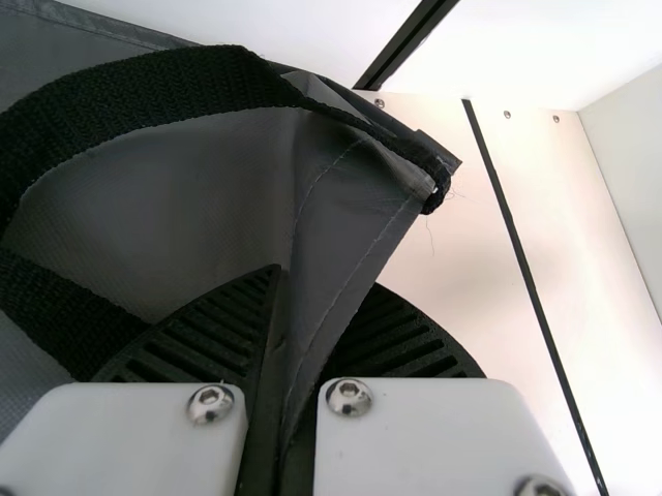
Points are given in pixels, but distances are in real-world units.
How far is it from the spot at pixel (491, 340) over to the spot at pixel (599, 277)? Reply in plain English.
They're about 0.280 metres apart.
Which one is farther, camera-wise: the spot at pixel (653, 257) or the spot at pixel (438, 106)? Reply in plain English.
It would be the spot at pixel (653, 257).
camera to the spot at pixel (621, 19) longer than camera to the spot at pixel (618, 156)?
No.
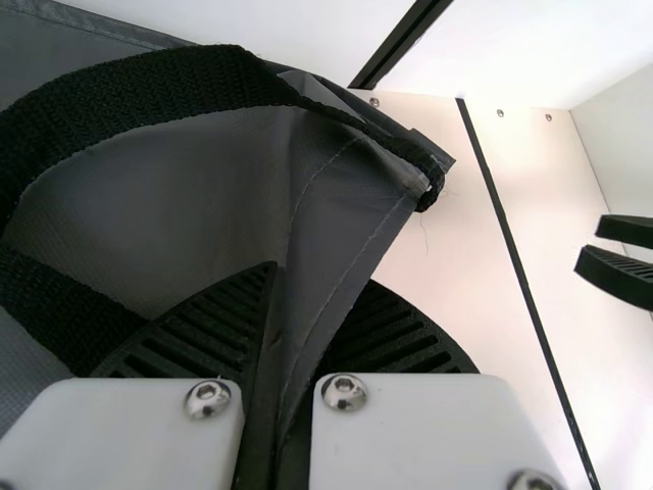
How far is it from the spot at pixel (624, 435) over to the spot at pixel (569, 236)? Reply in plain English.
They're about 0.290 metres apart.
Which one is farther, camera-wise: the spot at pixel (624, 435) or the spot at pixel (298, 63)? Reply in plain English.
It would be the spot at pixel (624, 435).
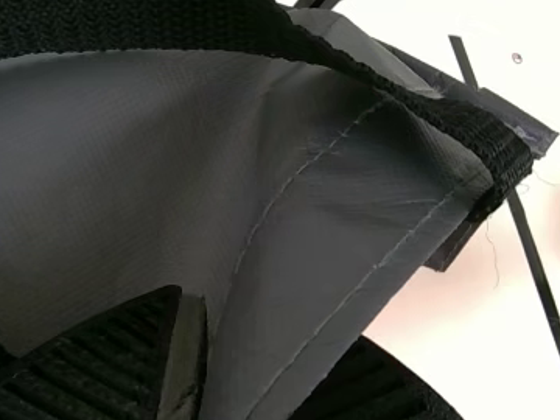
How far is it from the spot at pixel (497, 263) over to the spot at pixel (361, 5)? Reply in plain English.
They're about 0.249 metres apart.
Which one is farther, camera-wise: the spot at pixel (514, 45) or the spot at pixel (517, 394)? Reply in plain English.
It would be the spot at pixel (514, 45).
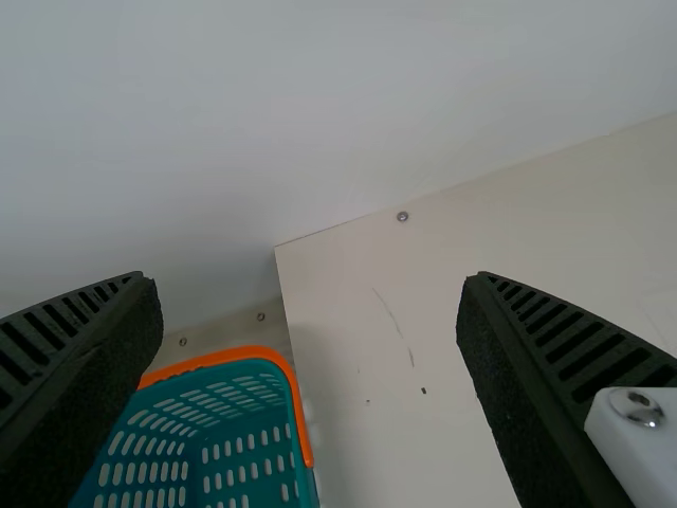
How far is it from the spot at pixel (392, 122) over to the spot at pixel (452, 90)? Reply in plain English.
They're about 0.062 metres apart.
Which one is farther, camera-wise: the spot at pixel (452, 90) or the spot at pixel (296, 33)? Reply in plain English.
It would be the spot at pixel (452, 90).
